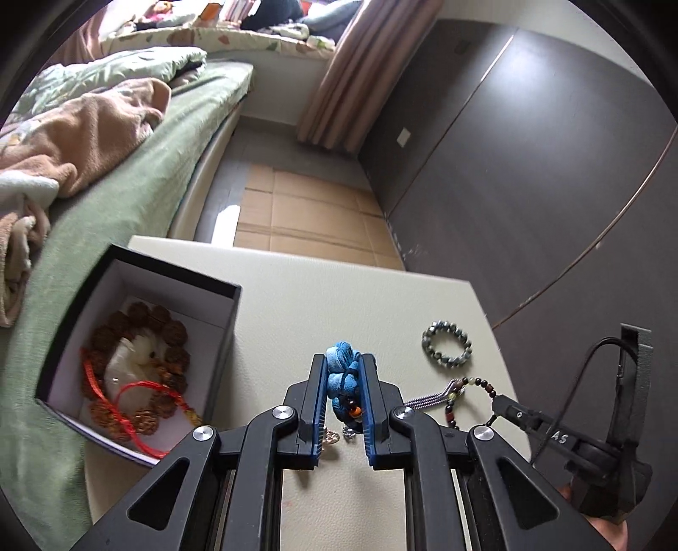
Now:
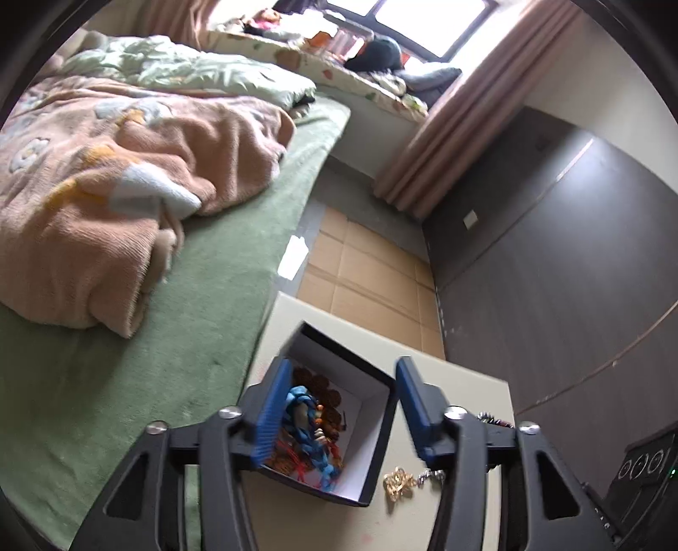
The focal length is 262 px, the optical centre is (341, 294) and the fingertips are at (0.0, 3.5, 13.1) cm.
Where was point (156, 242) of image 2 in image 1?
[13, 229]
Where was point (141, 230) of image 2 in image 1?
[2, 224]
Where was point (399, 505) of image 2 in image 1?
[318, 474]
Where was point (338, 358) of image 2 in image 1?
[174, 281]
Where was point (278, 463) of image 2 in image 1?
[94, 415]
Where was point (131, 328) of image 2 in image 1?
[8, 316]
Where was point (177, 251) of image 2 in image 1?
[42, 234]
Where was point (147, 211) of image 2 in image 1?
[12, 209]
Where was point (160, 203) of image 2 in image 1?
[24, 198]
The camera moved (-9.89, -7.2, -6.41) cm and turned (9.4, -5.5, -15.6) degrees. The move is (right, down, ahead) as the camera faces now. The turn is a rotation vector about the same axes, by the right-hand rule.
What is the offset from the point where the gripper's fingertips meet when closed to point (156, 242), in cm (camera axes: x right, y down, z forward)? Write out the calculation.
In image 1: (13, 229)
Lens distortion: too large to triangulate
Depth ≈ 17.8 cm
Right of the camera ≈ -15.6 cm
Down from the camera ≈ -4.4 cm
Offset = (right, down, depth) − fingertips = (-15.6, -4.4, 17.8) − (0.0, 3.5, 13.1) = (-15.6, -7.9, 4.7) cm
Between the fingers? no
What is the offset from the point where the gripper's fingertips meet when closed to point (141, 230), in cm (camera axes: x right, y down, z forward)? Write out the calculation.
In image 1: (2, 224)
Lens distortion: too large to triangulate
Depth ≈ 16.0 cm
Right of the camera ≈ -16.0 cm
Down from the camera ≈ -5.1 cm
Offset = (right, down, depth) − fingertips = (-16.0, -5.1, 16.0) − (0.0, 3.5, 13.1) = (-16.0, -8.6, 2.9) cm
Between the fingers? no
